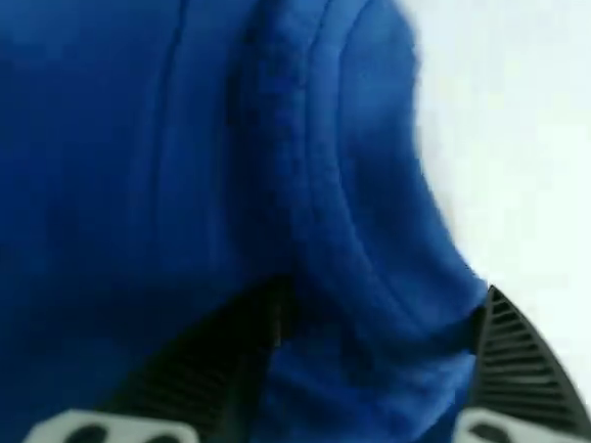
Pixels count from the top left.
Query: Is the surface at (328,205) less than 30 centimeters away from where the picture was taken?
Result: Yes
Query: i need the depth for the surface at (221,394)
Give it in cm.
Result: Its depth is about 8.8 centimeters.
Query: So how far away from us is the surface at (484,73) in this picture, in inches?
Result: It's 5.1 inches away.
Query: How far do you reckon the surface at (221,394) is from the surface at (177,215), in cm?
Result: Best guess: 6.2 centimeters.
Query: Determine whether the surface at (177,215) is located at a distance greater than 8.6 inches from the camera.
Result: No
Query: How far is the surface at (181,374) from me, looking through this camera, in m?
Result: It's roughly 0.093 meters from the lens.
